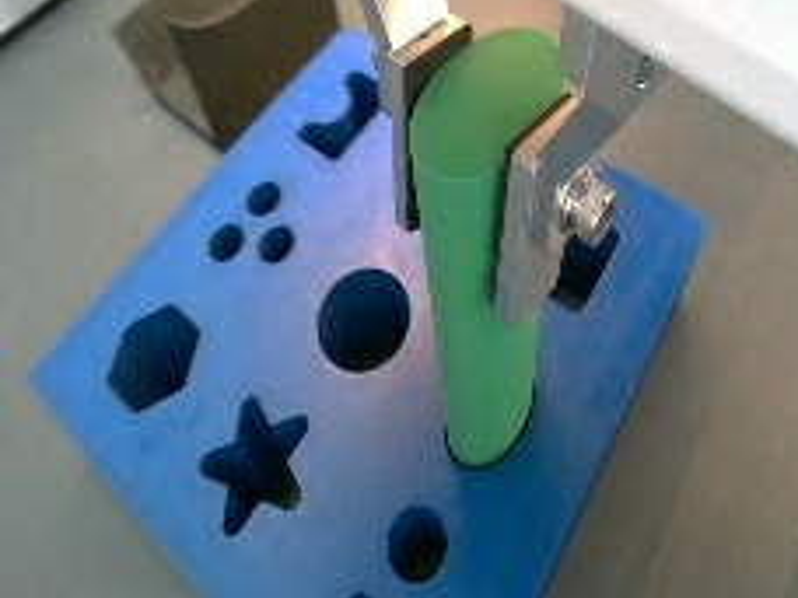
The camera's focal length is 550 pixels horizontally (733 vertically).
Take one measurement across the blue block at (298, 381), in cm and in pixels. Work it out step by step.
Actual size ≈ 23.4 cm
Opposite edges: (112, 284), (571, 523)
Apparent size = √((571 - 112)² + (523 - 284)²) = 517 px
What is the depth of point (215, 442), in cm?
23.4
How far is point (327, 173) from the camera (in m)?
0.29
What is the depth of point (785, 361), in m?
0.29
